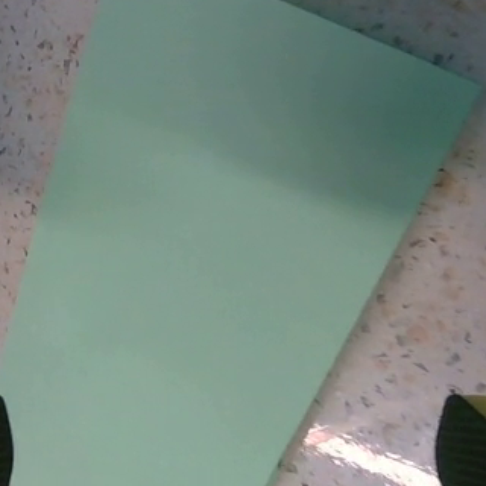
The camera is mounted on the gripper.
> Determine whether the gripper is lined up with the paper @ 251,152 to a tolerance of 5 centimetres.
Yes
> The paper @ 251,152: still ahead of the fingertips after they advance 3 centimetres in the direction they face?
Yes
